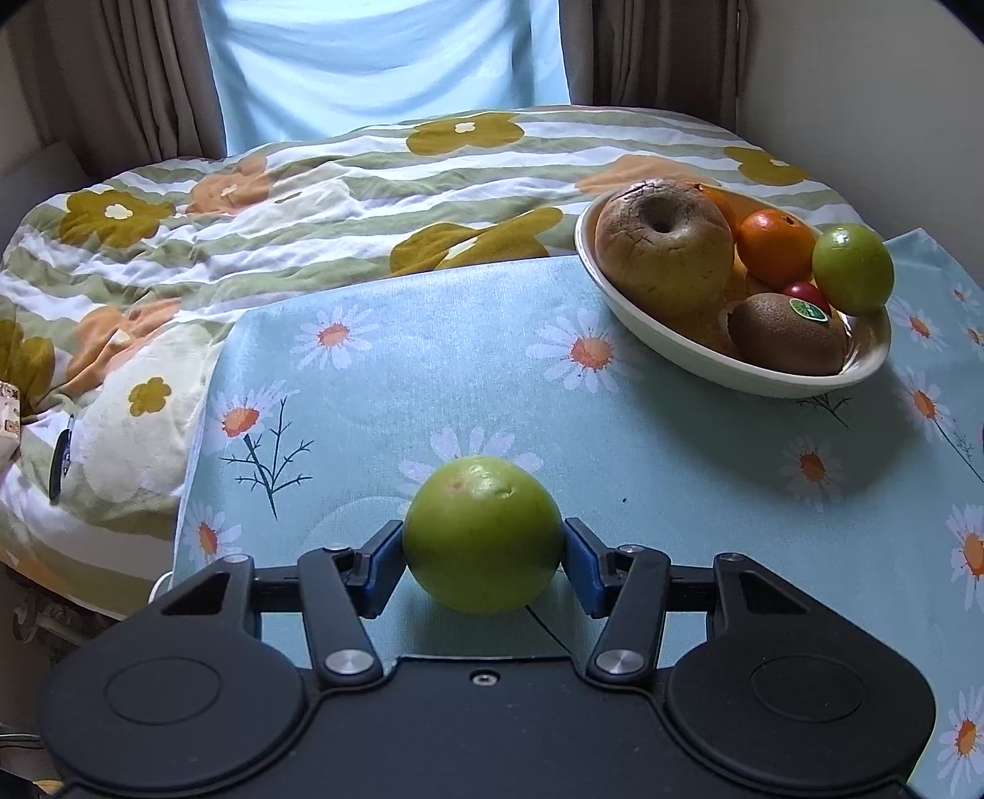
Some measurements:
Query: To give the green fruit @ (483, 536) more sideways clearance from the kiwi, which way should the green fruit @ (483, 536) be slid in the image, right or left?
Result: left
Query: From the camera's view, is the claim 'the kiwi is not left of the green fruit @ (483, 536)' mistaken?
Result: no
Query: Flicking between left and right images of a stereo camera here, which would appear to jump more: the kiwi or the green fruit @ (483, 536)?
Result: the green fruit
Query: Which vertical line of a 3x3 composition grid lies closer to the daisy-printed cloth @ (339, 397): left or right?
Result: left
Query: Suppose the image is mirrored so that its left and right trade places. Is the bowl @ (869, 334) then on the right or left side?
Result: left
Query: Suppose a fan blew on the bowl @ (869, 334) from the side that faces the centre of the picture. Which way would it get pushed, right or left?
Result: right
